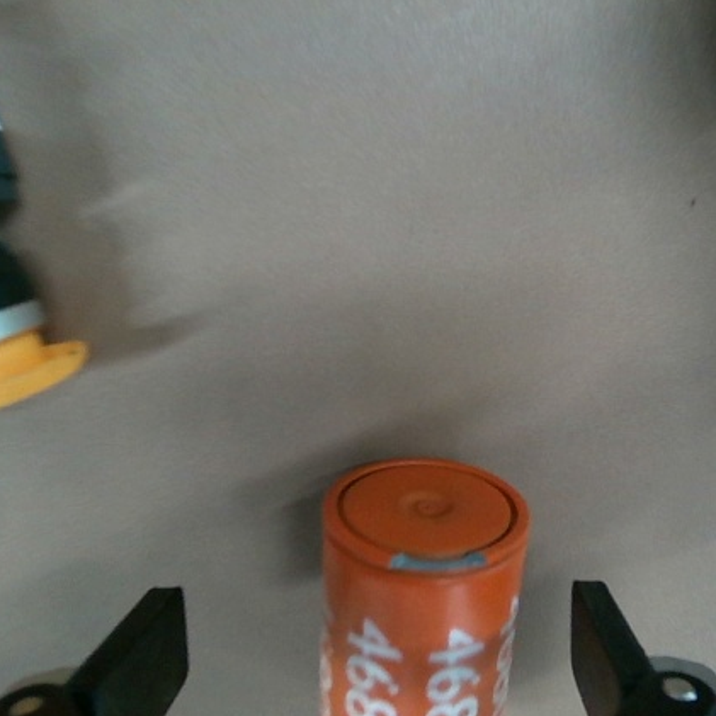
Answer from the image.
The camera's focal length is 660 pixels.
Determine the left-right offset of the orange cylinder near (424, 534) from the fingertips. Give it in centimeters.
right 1.0 cm
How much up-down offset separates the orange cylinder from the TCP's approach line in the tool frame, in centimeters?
up 2.7 cm
